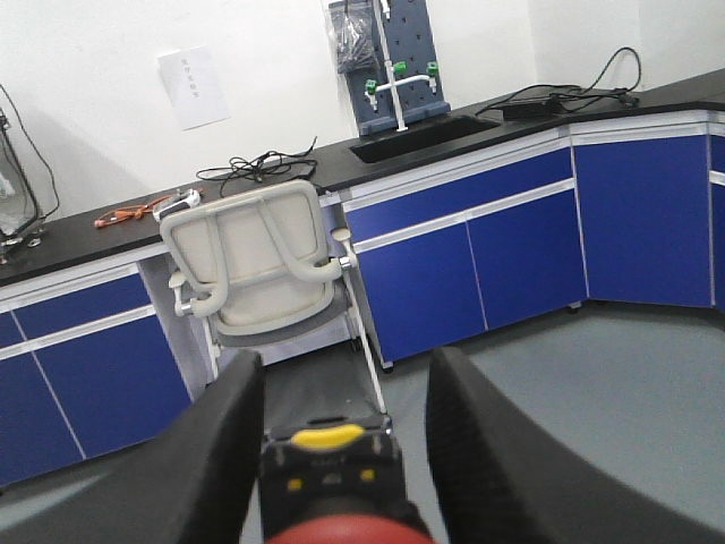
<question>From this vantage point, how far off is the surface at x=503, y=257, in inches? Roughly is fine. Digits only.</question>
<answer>77</answer>
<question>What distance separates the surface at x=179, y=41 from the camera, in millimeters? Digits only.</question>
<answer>2219</answer>
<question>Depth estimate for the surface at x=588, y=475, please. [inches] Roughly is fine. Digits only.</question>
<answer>3</answer>
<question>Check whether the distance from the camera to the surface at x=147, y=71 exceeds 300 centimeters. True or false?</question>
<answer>false</answer>
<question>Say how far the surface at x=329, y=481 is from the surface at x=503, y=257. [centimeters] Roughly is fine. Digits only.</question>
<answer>193</answer>
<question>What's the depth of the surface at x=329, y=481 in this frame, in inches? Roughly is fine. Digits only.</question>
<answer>4</answer>
